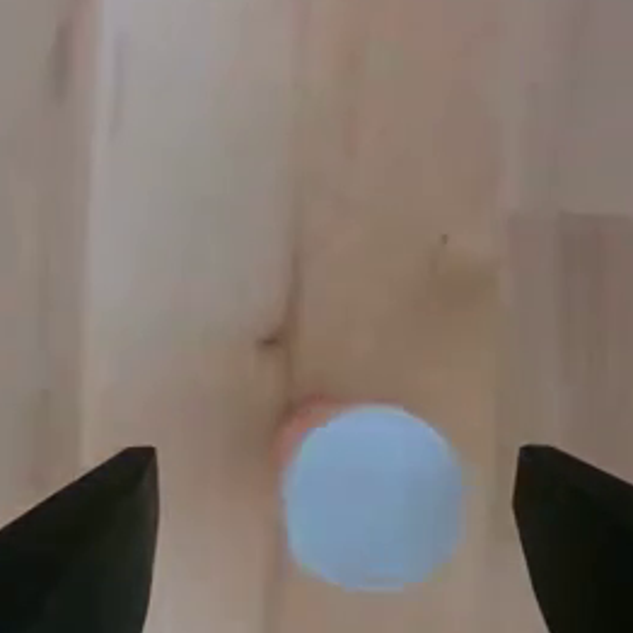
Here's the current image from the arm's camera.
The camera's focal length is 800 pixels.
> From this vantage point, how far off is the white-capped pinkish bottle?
0.112 metres
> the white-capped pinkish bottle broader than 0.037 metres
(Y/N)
N
